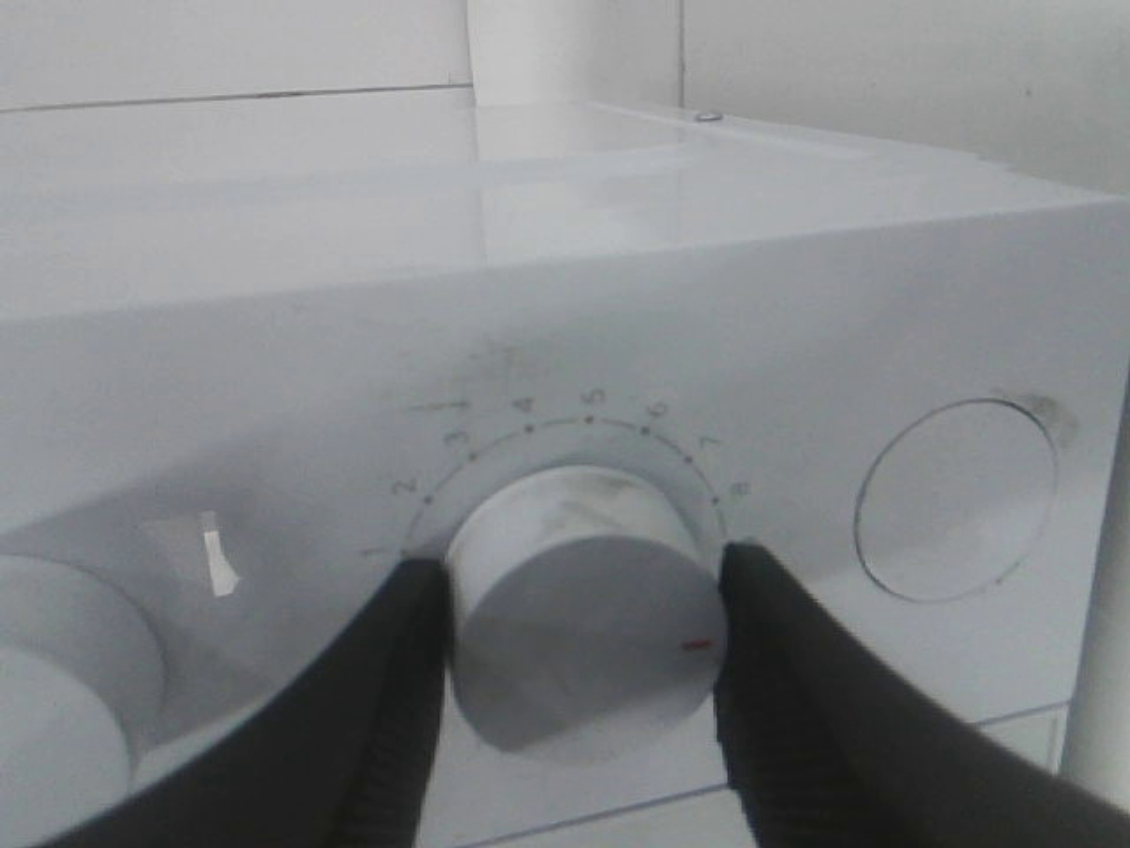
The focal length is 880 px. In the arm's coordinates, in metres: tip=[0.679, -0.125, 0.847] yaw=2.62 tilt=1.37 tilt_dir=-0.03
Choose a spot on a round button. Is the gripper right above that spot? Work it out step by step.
Round button: pixel (956, 500)
Where the gripper would land: (567, 620)
Offset right in the image ≈ -0.006 m, ignoring height (the point only appears right of the landing spot because of the viewpoint)
Offset up in the image ≈ 0.000 m
Image right, in the arm's axes = (cos(yaw), sin(yaw)) = (cos(2.62), sin(2.62)) = (-0.867, 0.498)
Image up, in the arm's axes = (-sin(yaw), cos(yaw)) = (-0.498, -0.867)
Move = offset right × image right + offset up × image up = -0.006 × (-0.867, 0.498) + 0.000 × (-0.498, -0.867) = (0.005, -0.003) m
Target = tip + move = (0.679, -0.125) + (0.005, -0.003) = (0.684, -0.128) m
Distance to move = √(0.005² + (-0.003)²) = 0.006 m
Lined up (within 0.02 m)? 0.006 < 0.02, so yes
